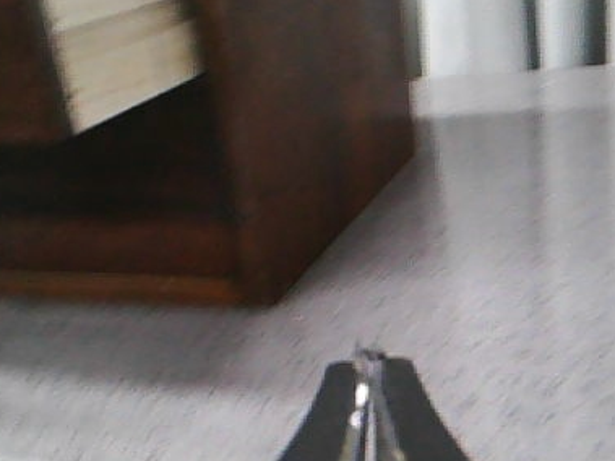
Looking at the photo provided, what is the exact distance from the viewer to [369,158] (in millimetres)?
513

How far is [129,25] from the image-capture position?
0.32 metres

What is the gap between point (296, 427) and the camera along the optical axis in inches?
12.14

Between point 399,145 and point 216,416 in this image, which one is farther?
point 399,145

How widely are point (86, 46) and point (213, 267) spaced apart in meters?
0.14

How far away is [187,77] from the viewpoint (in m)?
0.36

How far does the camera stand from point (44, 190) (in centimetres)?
41.9

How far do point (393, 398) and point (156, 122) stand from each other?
298mm

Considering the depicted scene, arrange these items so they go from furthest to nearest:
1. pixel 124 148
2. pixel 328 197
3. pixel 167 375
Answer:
pixel 328 197 > pixel 124 148 > pixel 167 375

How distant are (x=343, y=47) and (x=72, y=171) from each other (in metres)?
0.17

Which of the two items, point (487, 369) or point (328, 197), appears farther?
point (328, 197)

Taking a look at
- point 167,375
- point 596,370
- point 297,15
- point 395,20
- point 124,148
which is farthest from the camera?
point 395,20

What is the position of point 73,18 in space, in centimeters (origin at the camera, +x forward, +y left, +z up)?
(29.4, 8.4, 7.7)

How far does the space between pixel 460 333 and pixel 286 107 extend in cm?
14.7

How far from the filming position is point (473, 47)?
0.83 m

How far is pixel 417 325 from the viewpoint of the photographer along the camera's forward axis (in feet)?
1.19

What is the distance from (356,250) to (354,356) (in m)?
0.11

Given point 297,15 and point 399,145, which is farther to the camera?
point 399,145

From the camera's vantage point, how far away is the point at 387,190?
1.763 ft

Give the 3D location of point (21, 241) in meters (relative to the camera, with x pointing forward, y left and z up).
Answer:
(0.440, 0.151, -0.005)

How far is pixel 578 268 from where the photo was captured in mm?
386

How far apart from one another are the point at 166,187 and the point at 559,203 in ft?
0.76

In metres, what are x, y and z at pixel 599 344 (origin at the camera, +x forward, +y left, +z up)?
(0.321, -0.120, -0.047)
